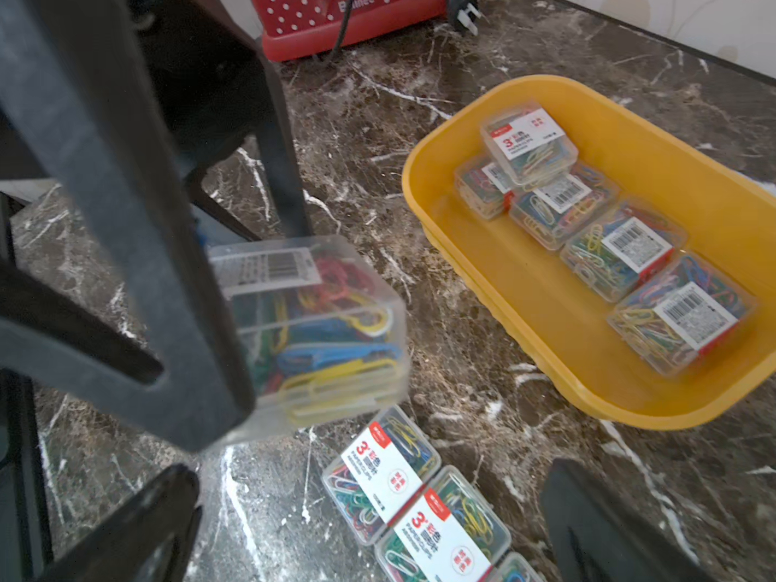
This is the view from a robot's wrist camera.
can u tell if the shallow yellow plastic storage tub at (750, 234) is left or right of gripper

Right

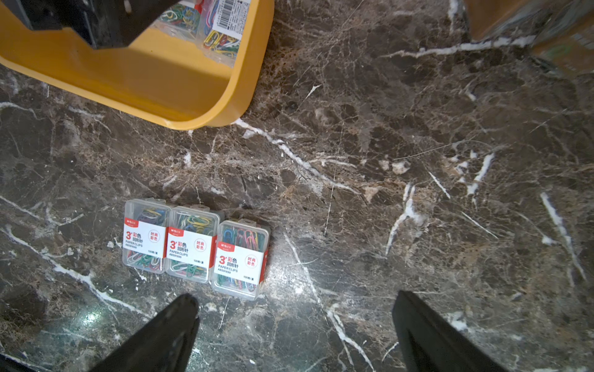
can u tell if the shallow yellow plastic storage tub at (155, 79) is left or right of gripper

Left

